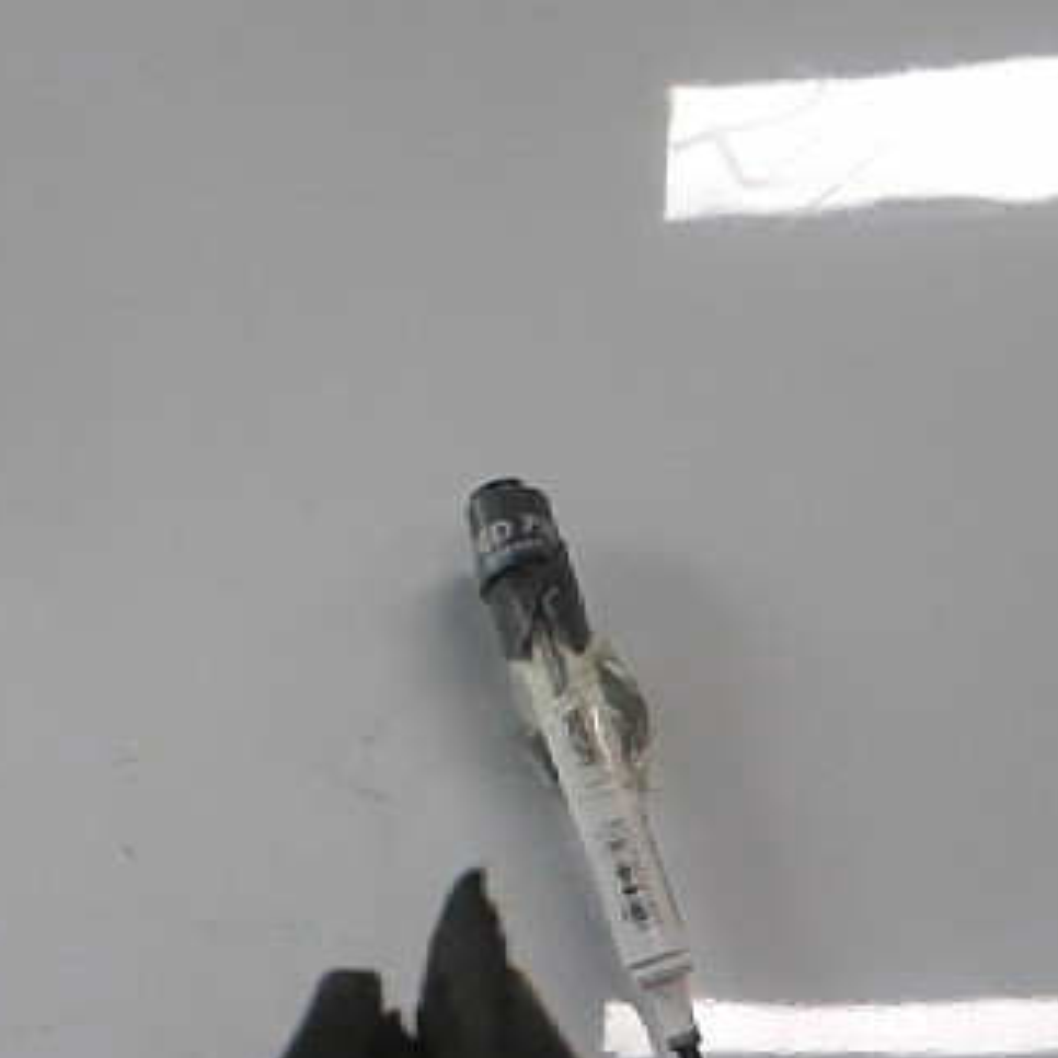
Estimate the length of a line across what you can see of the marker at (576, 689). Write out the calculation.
Physical size ~ 12.0 cm
Endpoints: (499, 480), (689, 995)
Size in the image = sqrt((689 - 499)**2 + (995 - 480)**2) = 549 px
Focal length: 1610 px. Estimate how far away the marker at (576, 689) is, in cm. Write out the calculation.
Distance from the camera = focal length * physical size / size in the image = 1610 * 12.0 / 549 = 35.2 cm
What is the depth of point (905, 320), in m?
0.39
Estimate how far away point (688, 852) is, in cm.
36.6
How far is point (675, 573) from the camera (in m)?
0.38
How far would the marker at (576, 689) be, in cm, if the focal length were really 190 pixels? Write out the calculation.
Distance from the camera = focal length * physical size / size in the image = 190 * 12.0 / 549 = 4.2 cm
